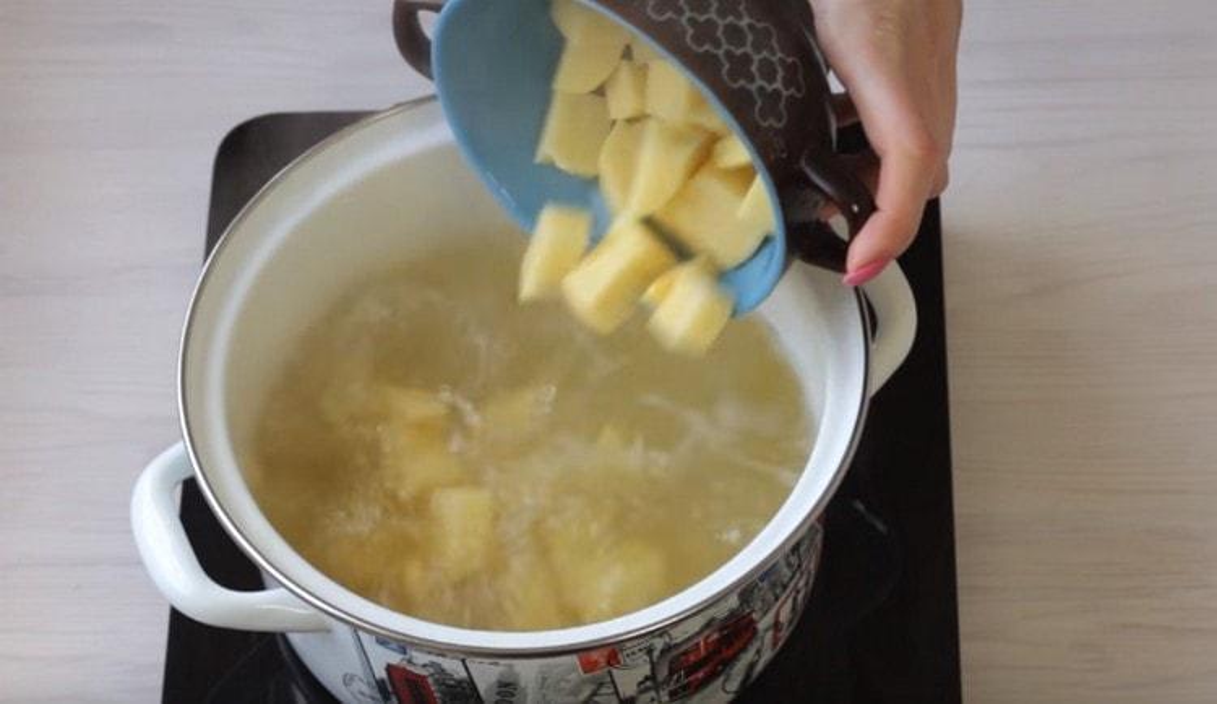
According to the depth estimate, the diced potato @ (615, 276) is 777 mm from the camera.
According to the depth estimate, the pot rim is 724 mm from the camera.
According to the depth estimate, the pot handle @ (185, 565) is 761 mm from the camera.
